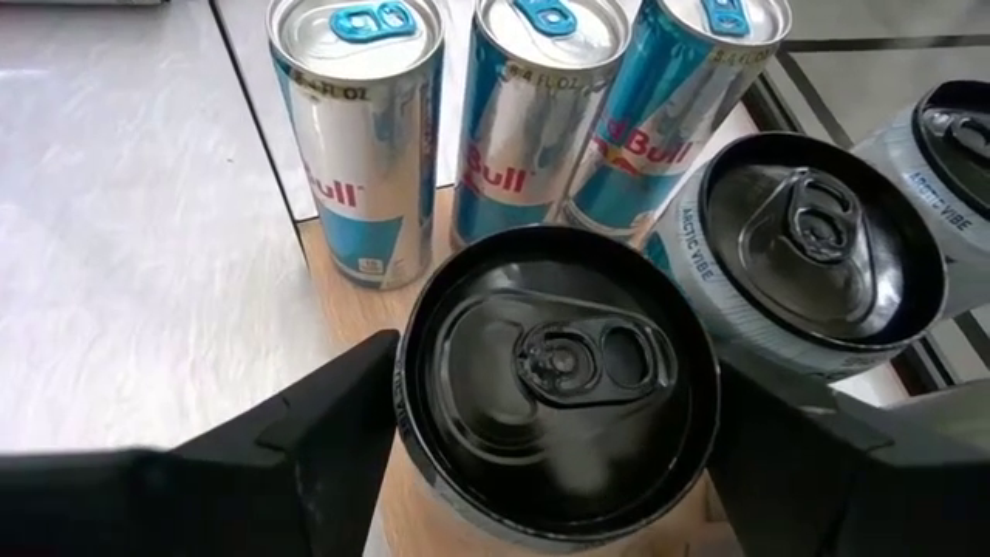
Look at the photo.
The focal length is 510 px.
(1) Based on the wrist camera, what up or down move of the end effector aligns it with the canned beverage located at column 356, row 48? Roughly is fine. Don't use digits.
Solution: three inches up
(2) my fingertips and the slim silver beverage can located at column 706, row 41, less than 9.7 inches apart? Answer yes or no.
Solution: yes
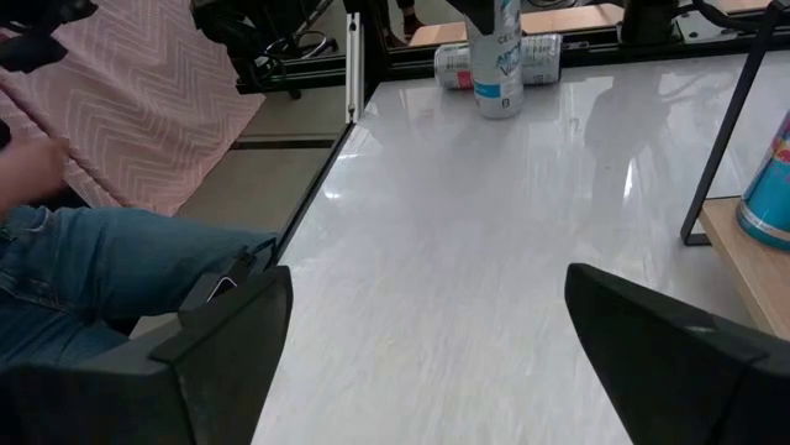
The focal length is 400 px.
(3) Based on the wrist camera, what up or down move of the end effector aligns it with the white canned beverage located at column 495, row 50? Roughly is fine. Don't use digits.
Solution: three inches up
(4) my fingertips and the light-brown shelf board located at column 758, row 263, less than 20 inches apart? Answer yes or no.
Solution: yes
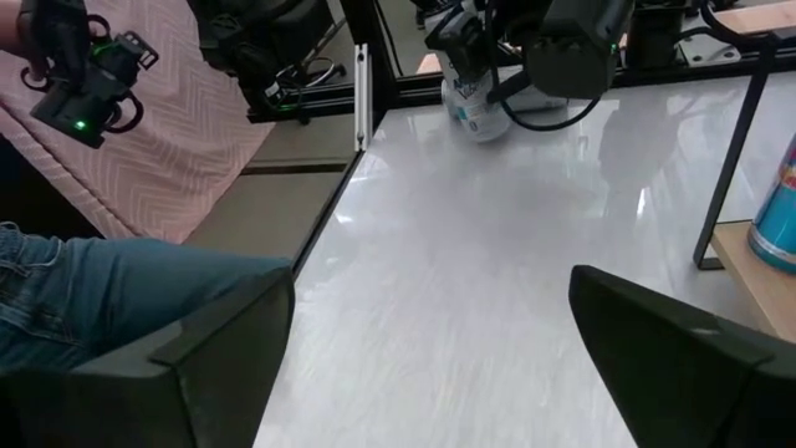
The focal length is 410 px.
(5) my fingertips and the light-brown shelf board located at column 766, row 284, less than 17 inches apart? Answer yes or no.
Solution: yes
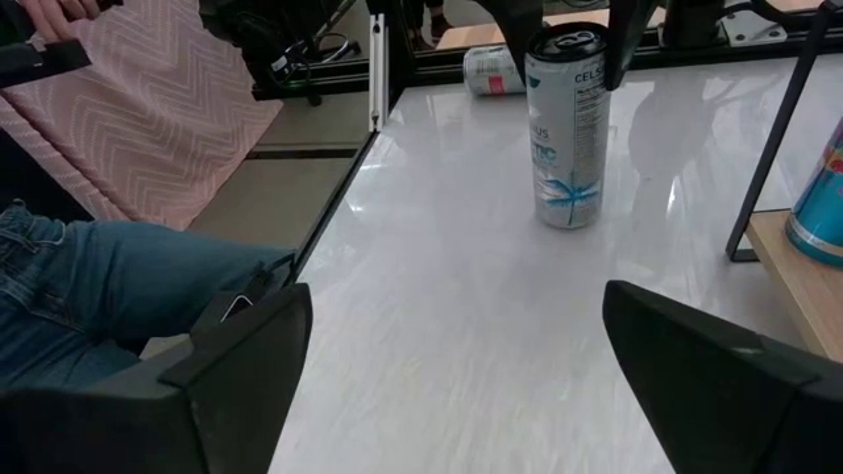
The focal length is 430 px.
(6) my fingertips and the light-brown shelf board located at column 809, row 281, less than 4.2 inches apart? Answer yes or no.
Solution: no
